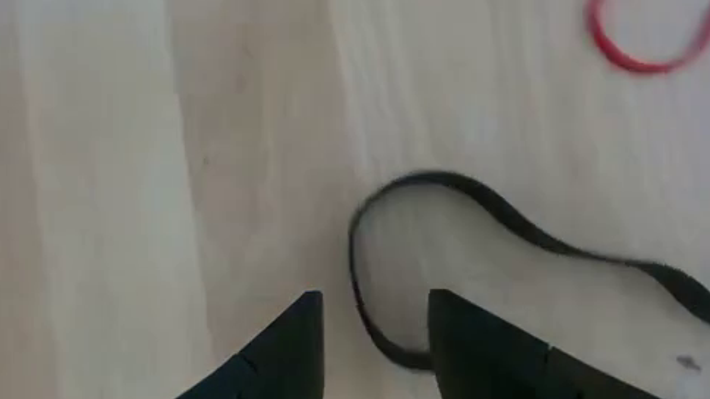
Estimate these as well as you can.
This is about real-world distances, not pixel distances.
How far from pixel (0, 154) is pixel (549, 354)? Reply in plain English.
The vector from pixel (549, 354) to pixel (0, 154) has a length of 15.3 centimetres.
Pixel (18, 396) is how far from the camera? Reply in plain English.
The camera depth at pixel (18, 396) is 12.9 centimetres.
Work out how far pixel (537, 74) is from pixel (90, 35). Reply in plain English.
Measured in 3D, the distance from pixel (537, 74) to pixel (90, 35) is 13.1 centimetres.
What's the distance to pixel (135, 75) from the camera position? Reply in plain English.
The photo places pixel (135, 75) at a depth of 13.7 centimetres.
